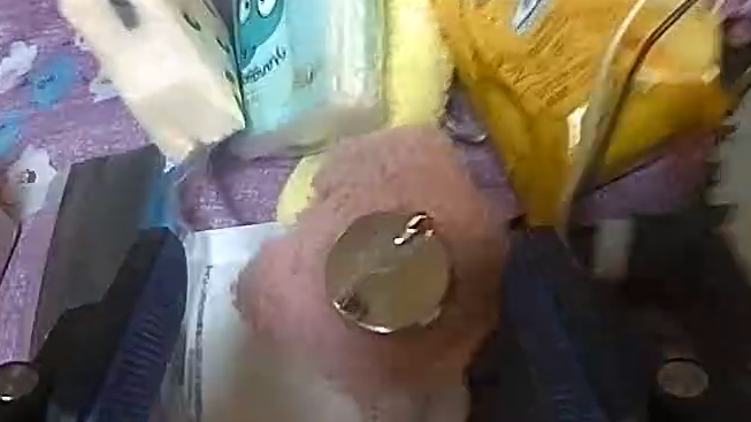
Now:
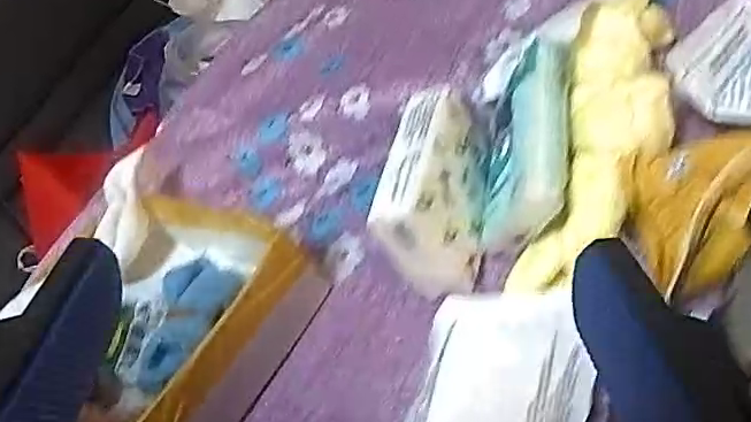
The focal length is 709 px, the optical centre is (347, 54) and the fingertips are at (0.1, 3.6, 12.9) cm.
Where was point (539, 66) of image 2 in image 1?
out of view
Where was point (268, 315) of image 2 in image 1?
out of view
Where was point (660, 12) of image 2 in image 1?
out of view
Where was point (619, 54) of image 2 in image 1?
out of view
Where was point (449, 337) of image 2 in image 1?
[206, 289]
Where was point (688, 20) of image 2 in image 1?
out of view
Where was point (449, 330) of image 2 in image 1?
[205, 279]
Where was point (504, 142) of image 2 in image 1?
out of view
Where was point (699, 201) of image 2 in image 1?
[597, 60]
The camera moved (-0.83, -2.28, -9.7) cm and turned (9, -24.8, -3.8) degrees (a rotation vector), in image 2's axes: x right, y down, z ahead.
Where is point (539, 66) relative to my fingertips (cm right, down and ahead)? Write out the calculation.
In image 1: out of view, so can't triangulate
Depth by eye ≈ 27.2 cm
Right of the camera ≈ 7.6 cm
Down from the camera ≈ 0.5 cm
Offset = (right, down, depth) - fingertips = (7.6, 0.5, 27.2) - (0.1, 3.6, 12.9) = (7.5, -3.1, 14.3) cm
Would the fingertips close on that exact spot? no
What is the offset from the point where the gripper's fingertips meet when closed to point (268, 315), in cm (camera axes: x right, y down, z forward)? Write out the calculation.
In image 1: out of view, so can't triangulate
Depth by eye ≈ 29.1 cm
Right of the camera ≈ -3.4 cm
Down from the camera ≈ 11.3 cm
Offset = (right, down, depth) - fingertips = (-3.4, 11.3, 29.1) - (0.1, 3.6, 12.9) = (-3.5, 7.7, 16.2) cm
Would the fingertips close on that exact spot? no
